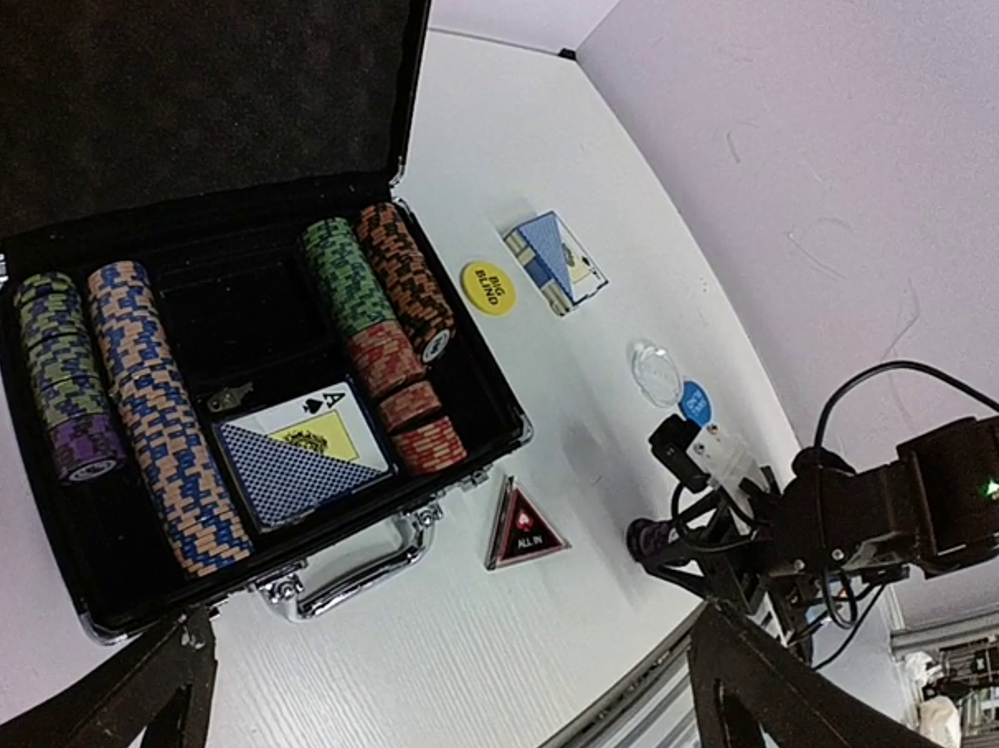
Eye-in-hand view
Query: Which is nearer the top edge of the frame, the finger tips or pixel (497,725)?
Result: the finger tips
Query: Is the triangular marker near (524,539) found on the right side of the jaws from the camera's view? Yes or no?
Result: yes
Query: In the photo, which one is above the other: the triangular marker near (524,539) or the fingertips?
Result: the triangular marker near (524,539)
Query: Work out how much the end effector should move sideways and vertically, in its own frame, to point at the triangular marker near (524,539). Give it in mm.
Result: 48 mm right, 187 mm down
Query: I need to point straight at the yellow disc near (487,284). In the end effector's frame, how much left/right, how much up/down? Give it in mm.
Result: 27 mm right, 56 mm down
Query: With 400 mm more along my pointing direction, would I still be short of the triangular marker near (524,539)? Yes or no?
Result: no
